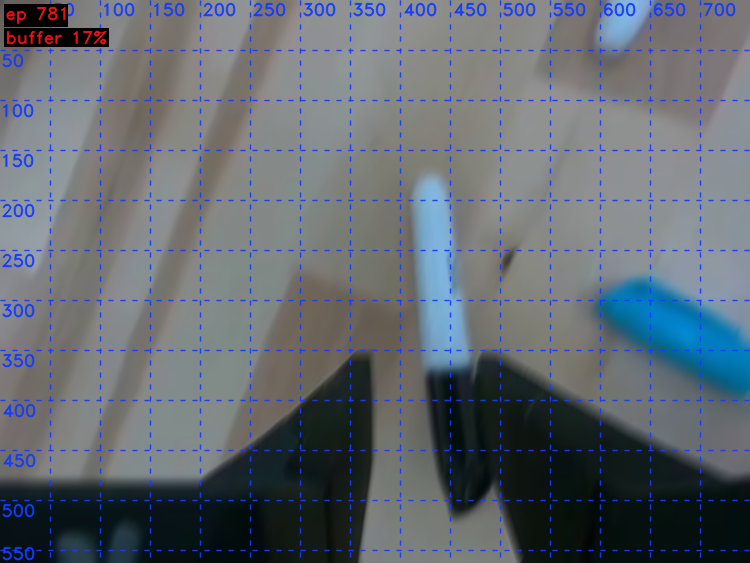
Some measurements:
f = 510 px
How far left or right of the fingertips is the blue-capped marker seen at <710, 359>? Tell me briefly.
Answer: Looks like 0.065 m right.
